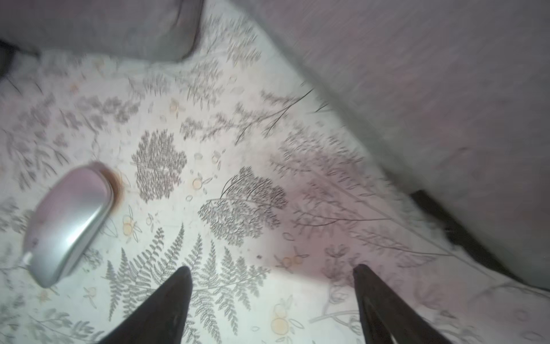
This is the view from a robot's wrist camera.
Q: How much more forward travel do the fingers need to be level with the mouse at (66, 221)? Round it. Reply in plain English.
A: I'd say 7 cm.
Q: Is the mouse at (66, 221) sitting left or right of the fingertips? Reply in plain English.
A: Left, judging by the image.
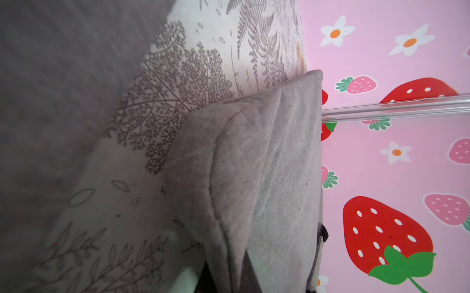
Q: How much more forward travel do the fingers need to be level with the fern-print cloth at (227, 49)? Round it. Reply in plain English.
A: I'd say 7 cm.
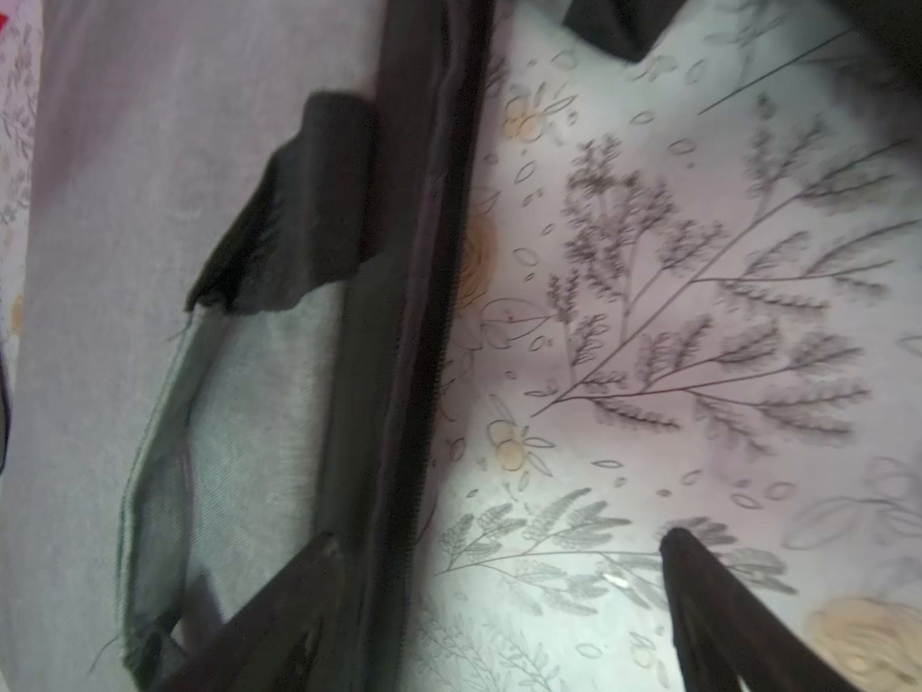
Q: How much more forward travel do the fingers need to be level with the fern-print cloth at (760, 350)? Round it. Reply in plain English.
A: I'd say 3 cm.
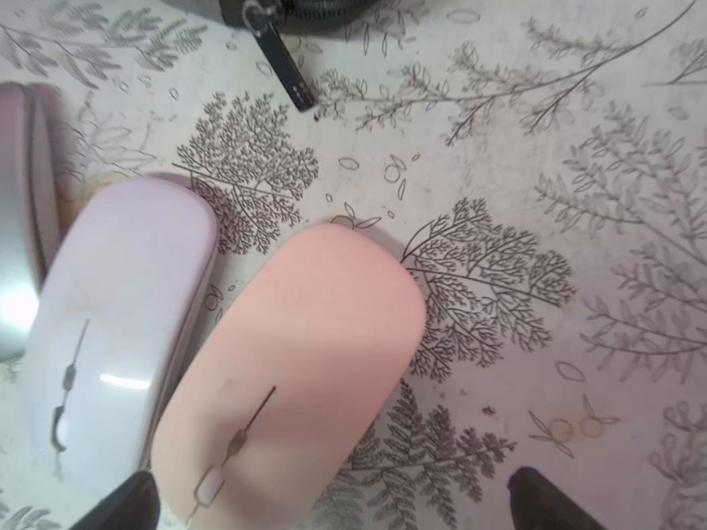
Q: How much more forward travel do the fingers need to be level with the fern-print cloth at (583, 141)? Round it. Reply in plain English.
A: I'd say 7 cm.
